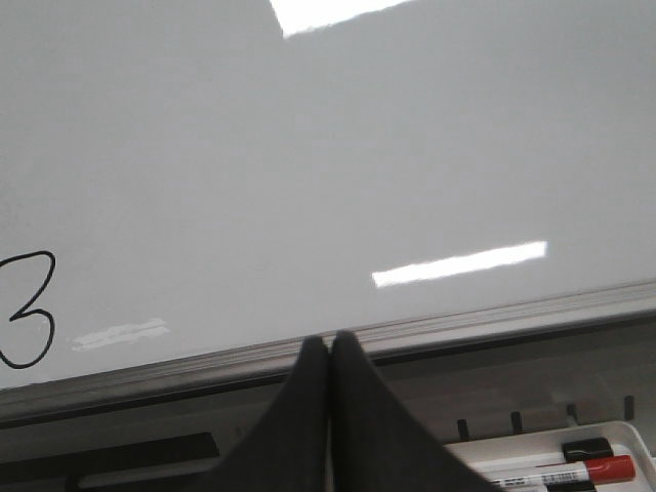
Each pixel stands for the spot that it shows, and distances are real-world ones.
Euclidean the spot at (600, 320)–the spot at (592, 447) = 5 inches
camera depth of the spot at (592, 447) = 14 inches
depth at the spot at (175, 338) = 13 inches
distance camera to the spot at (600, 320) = 11 inches
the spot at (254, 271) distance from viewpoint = 13 inches
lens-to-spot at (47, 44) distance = 15 inches
